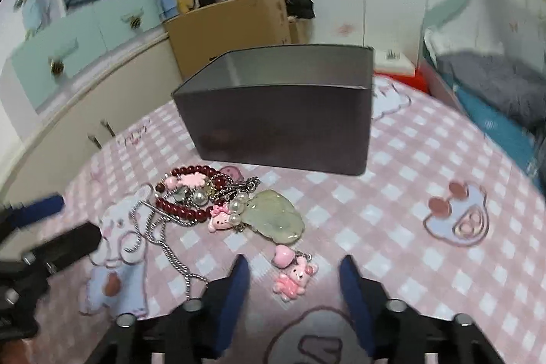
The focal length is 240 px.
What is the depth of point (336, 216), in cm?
14.5
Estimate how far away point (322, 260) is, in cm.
12.9
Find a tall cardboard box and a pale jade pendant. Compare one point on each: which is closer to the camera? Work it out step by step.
Tall cardboard box: pixel (252, 21), depth ~ 65.6 cm
Pale jade pendant: pixel (269, 213), depth ~ 14.5 cm
Comparison: 14.5 < 65.6
Closer to the camera: pale jade pendant
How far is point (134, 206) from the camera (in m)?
0.17
